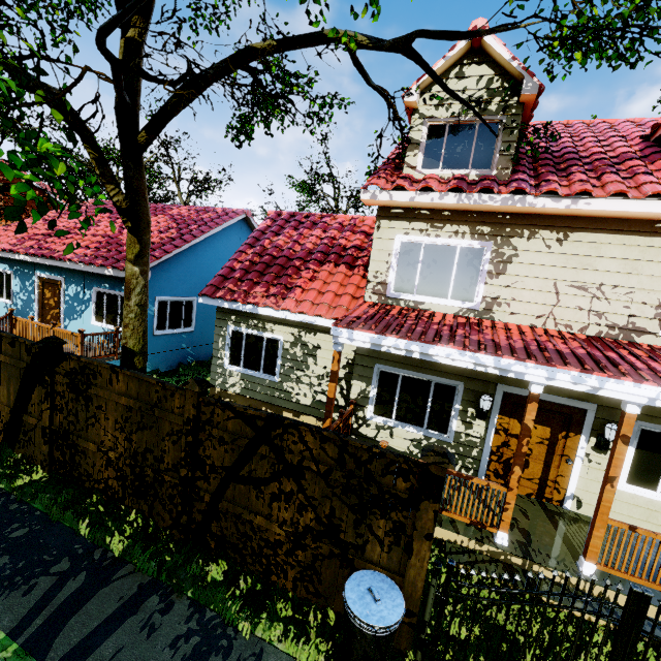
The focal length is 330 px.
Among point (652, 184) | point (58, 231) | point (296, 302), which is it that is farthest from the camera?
point (296, 302)

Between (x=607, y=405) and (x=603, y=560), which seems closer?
(x=603, y=560)

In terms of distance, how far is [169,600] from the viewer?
4273 millimetres

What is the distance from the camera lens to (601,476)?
643 centimetres

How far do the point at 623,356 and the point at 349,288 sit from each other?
586cm

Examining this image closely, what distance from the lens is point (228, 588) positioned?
454 centimetres

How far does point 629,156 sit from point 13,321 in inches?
682

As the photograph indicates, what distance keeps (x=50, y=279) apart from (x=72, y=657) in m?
13.9

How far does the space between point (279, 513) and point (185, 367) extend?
34.8ft

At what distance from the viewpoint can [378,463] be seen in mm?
3904

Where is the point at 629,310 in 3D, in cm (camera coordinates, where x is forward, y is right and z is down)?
(606, 548, -37)

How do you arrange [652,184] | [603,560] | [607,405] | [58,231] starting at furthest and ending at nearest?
[607,405], [652,184], [603,560], [58,231]

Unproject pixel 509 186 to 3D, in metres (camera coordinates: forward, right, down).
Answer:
(6.25, 3.39, -2.72)

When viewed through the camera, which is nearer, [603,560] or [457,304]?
[603,560]

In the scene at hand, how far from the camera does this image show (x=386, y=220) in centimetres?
751

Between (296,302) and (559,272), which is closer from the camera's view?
(559,272)

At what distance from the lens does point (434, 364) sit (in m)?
7.39

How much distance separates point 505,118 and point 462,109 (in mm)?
862

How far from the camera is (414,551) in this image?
12.3ft

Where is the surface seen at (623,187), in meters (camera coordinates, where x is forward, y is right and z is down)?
(5.62, 4.98, -2.43)

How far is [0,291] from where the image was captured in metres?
14.4

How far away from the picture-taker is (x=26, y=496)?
18.7 feet

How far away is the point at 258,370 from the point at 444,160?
742 centimetres
